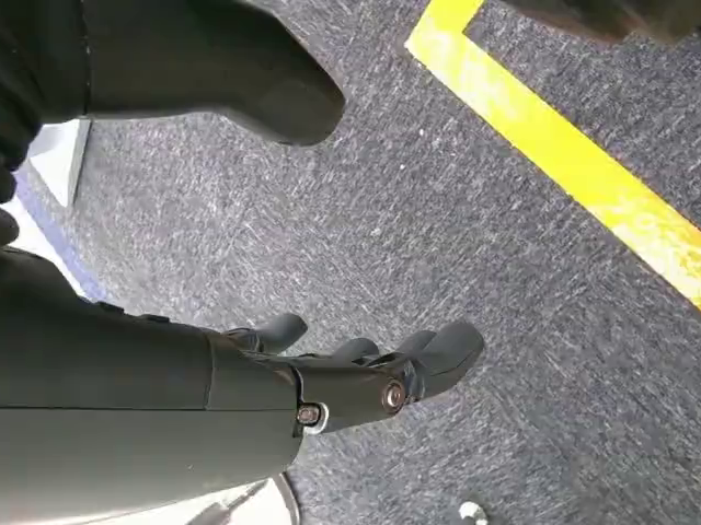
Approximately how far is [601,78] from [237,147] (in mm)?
611

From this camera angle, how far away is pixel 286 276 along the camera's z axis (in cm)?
90.3

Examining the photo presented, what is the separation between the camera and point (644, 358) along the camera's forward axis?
0.570m

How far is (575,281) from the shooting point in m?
0.595

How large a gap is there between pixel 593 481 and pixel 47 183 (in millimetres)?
1498

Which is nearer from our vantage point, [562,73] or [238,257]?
[562,73]

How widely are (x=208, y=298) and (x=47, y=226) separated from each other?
0.768 m

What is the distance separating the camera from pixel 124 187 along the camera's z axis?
3.764 ft

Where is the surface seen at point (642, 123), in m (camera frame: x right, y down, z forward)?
(0.316, -0.151, 0.509)

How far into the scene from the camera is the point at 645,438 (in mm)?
594

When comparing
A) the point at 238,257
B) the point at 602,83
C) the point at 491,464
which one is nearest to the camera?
the point at 602,83

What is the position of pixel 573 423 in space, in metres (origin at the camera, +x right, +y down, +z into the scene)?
(0.307, 0.223, 0.647)

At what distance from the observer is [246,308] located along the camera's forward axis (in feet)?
3.275

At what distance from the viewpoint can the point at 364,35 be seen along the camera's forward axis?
2.211 feet

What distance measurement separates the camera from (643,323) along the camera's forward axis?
0.560 metres

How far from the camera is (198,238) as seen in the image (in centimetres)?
103.0

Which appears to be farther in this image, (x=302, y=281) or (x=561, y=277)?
(x=302, y=281)

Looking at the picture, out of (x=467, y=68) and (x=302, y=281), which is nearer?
(x=467, y=68)

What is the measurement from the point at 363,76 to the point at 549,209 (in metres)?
0.326

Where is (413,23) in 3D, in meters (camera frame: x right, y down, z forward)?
(0.083, -0.318, 0.628)

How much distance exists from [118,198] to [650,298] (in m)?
1.140

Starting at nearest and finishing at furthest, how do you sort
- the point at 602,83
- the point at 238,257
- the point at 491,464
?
the point at 602,83 → the point at 491,464 → the point at 238,257

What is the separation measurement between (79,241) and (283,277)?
0.811 metres
